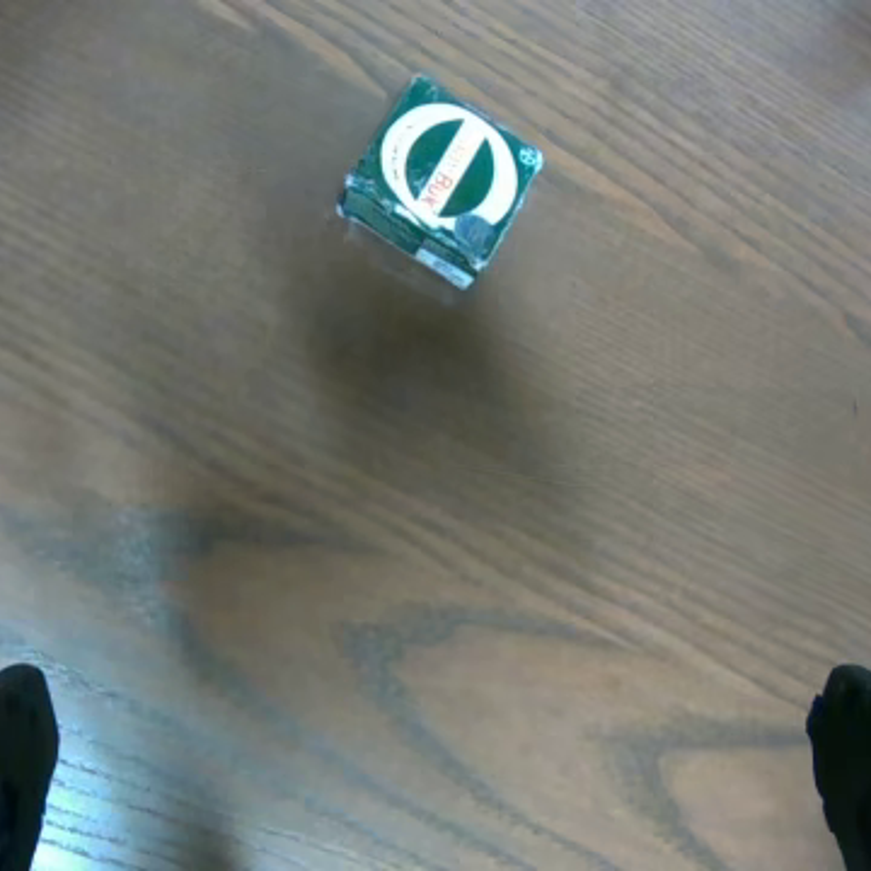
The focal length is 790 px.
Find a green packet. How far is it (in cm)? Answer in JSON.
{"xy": [446, 170], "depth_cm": 30.7}
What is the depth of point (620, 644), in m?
0.31
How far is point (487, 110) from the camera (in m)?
0.35
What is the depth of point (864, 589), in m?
0.35
